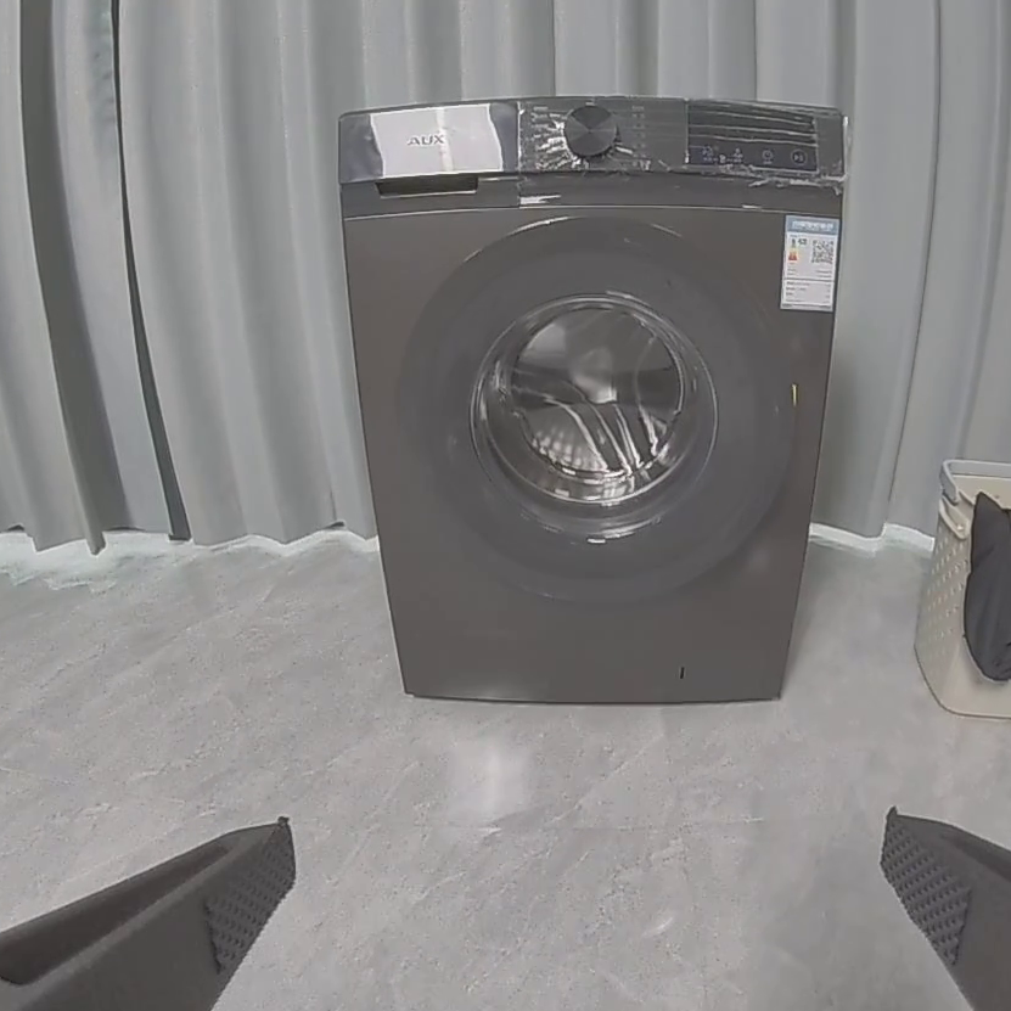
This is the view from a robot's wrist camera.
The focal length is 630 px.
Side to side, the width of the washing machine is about 22.7 inches.
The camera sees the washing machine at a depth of 26.8 inches.
